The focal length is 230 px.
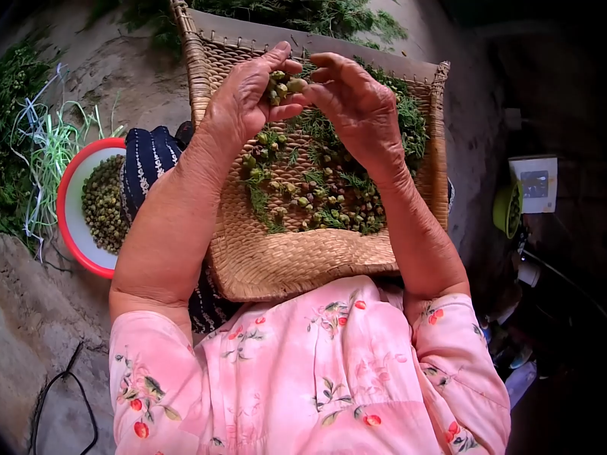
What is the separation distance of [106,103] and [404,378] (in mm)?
929

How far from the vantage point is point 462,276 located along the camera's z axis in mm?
241

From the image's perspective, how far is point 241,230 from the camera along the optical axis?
0.339m

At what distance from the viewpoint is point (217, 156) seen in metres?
0.192

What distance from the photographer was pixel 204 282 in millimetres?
265

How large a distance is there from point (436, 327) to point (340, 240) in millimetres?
208

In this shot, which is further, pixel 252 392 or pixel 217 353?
pixel 217 353

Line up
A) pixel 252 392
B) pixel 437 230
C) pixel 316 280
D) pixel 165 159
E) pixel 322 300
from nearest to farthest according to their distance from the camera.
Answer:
pixel 252 392 < pixel 165 159 < pixel 437 230 < pixel 322 300 < pixel 316 280

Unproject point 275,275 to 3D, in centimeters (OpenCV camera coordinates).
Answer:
(-4.1, 7.1, 34.0)

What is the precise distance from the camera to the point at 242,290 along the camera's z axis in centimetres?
26.1

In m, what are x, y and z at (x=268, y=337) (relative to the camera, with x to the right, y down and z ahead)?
(-0.036, 0.117, 0.227)

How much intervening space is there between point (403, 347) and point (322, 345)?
89 millimetres

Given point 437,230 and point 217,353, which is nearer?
point 217,353

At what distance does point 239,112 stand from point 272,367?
9.41 inches

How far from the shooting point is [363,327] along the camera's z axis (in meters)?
0.231

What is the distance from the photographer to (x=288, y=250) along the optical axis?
0.378 meters

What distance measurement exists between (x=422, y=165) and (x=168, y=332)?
0.463 meters

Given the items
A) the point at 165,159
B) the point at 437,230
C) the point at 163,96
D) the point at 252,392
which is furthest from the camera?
the point at 163,96

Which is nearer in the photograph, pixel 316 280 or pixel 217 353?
pixel 217 353

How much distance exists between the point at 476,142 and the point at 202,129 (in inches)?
66.47

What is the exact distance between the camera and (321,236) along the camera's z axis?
15.24 inches

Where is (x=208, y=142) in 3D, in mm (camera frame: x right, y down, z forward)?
(-82, -75, 183)

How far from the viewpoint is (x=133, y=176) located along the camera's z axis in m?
0.186
